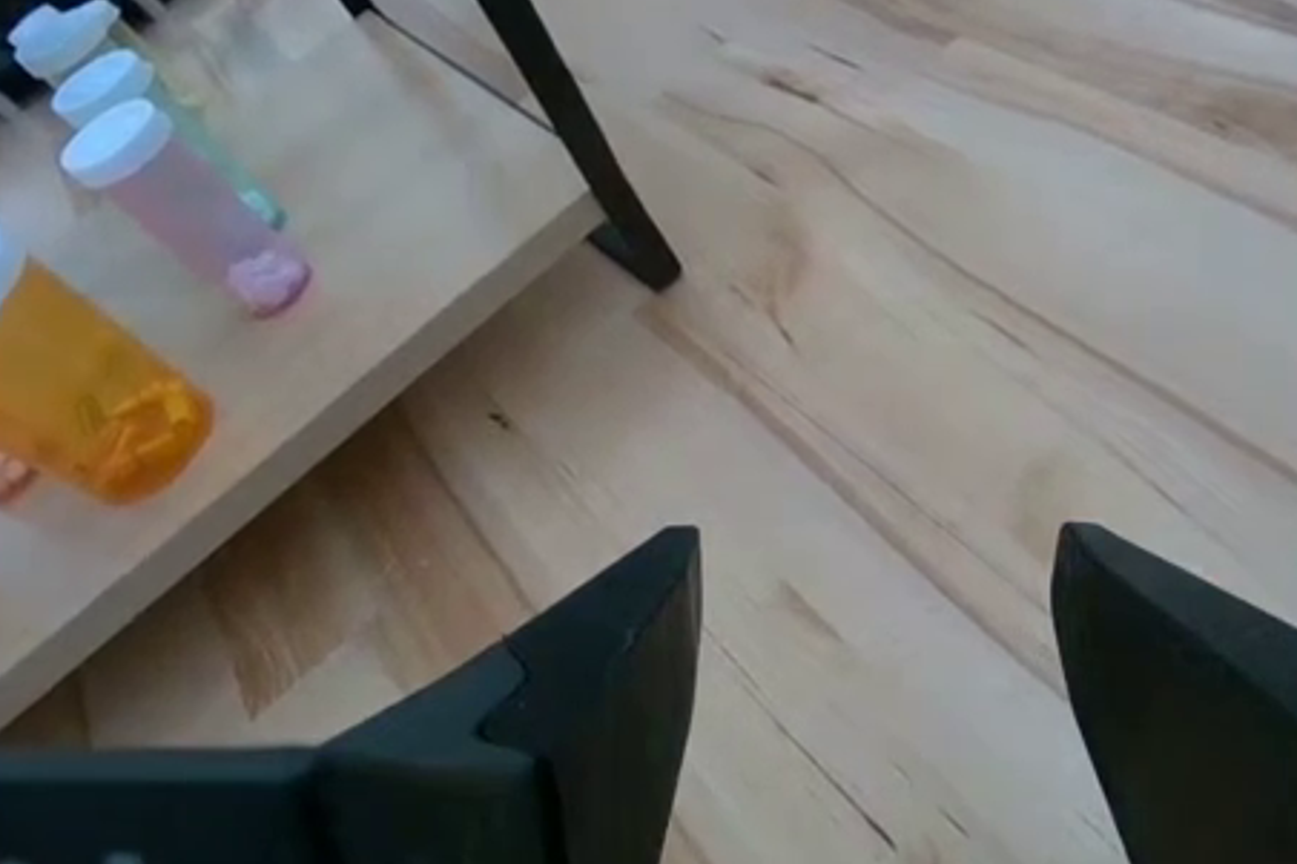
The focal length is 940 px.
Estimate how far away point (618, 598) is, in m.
0.085
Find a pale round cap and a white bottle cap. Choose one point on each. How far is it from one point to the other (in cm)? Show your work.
Pale round cap: at (110, 81), depth ≈ 25.9 cm
White bottle cap: at (124, 139), depth ≈ 23.6 cm
Gap in the image plane ≈ 3.1 cm
Depth gap = 25.9 - 23.6 = 2.3 cm
Straight-line distance = sqrt(gap in the image plane^2 + depth gap^2) = sqrt(3.1^2 + 2.3^2) = 3.9 cm
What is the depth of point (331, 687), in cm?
24.8
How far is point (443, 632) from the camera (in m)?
0.248
